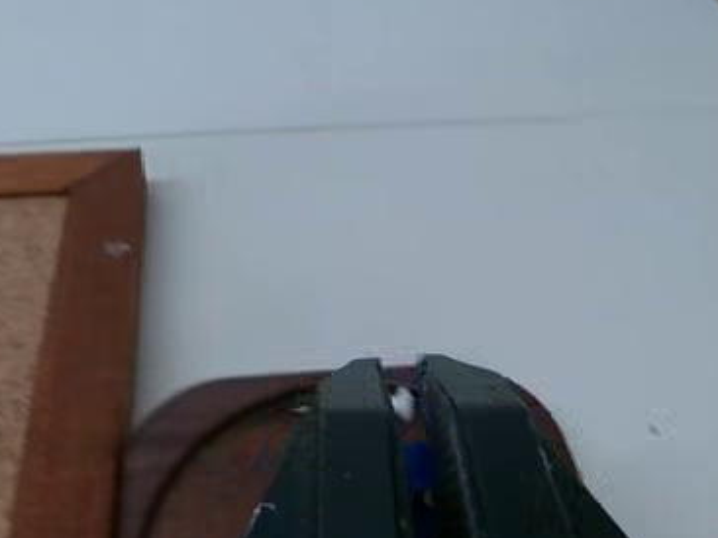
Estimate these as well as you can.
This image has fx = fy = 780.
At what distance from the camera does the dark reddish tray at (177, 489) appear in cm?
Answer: The camera is 15.0 centimeters from the dark reddish tray at (177, 489).
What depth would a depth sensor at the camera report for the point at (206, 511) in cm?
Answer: The depth is 14.7 centimeters.
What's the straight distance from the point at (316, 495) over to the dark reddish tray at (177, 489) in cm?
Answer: Estimated: 9.3 centimeters.
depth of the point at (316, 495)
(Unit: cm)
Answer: The depth is 6.6 centimeters.
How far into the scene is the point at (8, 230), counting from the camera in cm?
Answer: Its depth is about 19.8 centimeters.
